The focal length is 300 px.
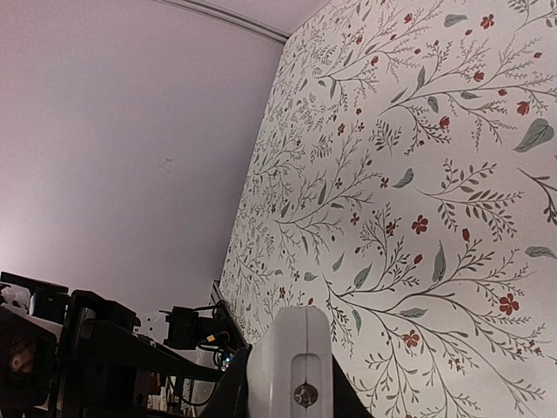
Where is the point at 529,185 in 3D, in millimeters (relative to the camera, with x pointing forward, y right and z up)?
(148, 165, 15)

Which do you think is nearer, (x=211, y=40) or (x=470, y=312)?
(x=470, y=312)

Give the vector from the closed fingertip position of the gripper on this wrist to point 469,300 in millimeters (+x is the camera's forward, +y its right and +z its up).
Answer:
(81, 133, -13)

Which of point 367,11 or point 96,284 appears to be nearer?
point 367,11

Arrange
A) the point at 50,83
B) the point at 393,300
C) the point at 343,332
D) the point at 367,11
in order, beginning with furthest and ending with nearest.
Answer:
the point at 50,83 → the point at 367,11 → the point at 343,332 → the point at 393,300

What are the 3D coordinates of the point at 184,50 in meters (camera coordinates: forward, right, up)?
(0.697, -0.256, 0.422)

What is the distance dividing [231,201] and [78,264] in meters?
0.459

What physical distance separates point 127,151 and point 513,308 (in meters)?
0.788

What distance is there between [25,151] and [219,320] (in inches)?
25.85

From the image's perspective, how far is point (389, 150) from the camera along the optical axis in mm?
291

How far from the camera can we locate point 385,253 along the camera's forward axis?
264mm

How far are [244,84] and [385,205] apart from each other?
0.630 meters

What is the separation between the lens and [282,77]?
67.8cm

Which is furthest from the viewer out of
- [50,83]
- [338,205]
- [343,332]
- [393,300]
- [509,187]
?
[50,83]

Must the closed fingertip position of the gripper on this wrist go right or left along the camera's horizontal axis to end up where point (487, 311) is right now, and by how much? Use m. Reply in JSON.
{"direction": "right", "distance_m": 0.139}

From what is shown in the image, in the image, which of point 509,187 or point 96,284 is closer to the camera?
point 509,187

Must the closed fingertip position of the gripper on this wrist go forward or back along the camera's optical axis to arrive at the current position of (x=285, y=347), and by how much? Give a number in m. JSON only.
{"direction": "back", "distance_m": 0.031}

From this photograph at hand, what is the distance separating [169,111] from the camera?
70.7 centimetres

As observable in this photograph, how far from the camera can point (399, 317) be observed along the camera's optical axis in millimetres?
229

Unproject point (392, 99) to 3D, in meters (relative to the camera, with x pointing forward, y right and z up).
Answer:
(0.300, 0.125, 0.120)

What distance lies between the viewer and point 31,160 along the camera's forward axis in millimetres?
577

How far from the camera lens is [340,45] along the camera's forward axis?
1.436ft

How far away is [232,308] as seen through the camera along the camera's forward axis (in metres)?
0.624

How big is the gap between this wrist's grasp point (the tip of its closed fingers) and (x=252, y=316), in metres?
0.446

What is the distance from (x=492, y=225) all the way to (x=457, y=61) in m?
0.156

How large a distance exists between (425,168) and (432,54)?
126 mm

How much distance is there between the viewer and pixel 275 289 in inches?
17.91
